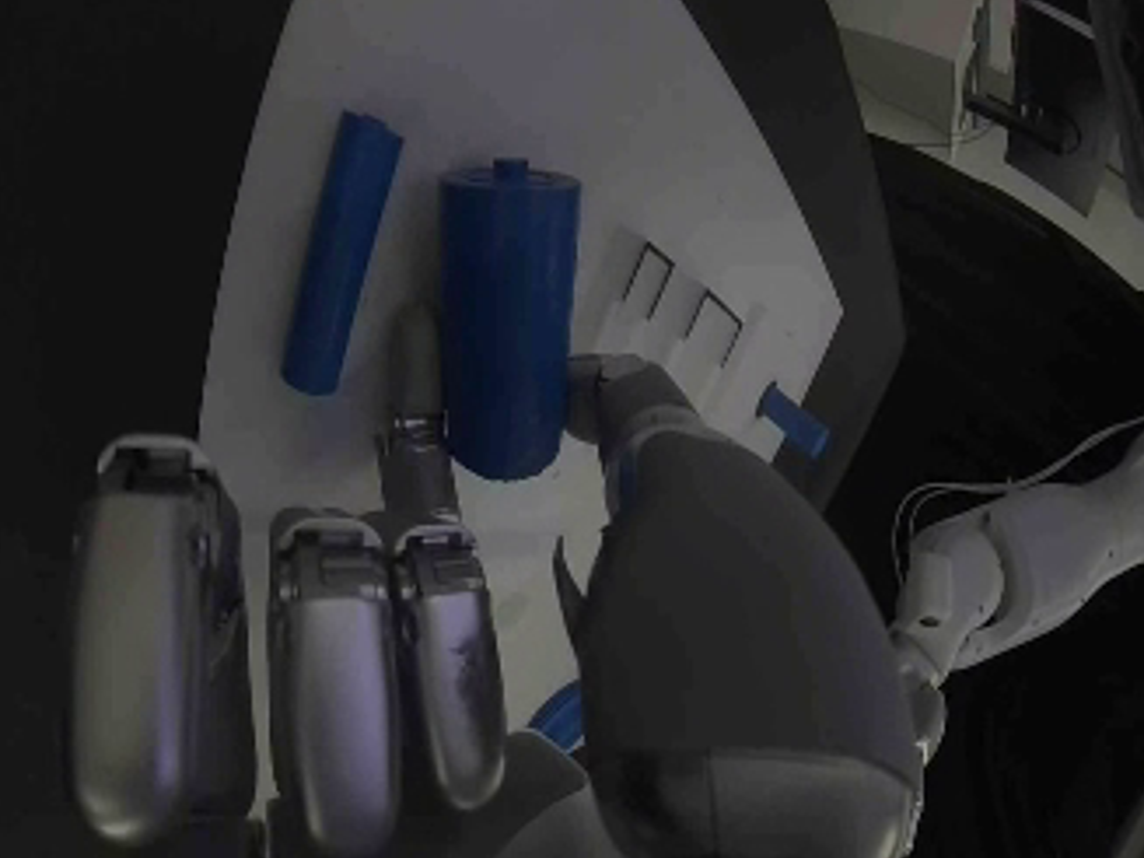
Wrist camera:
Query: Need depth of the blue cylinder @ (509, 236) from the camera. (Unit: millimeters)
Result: 98 mm
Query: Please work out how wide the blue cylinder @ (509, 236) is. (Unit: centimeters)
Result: 3.1 cm
